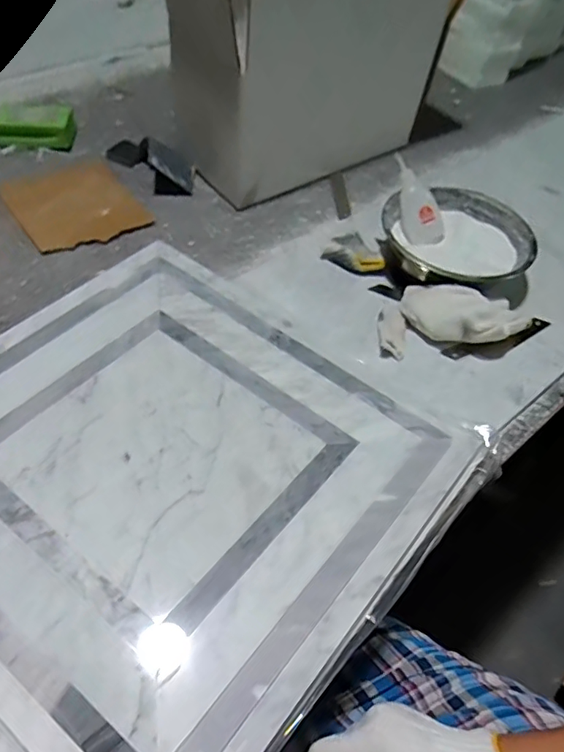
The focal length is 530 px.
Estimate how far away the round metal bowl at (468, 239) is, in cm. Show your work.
Edge pixels: (386, 236), (535, 236)
True span: about 16.6 cm
Span in pixels = 535 - 386 = 149 px
Distance from the camera = focal length * true span / span in pixels = 530 * 16.6 / 149 = 59.0 cm
